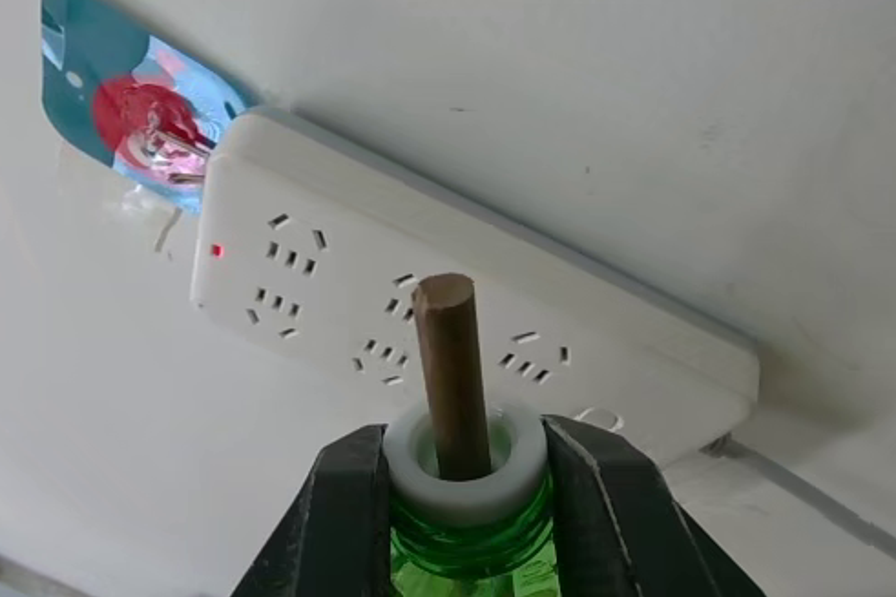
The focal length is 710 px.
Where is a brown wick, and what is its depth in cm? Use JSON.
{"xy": [451, 373], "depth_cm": 8.3}
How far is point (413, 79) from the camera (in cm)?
20.5
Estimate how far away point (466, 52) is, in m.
0.191
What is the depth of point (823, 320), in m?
0.220
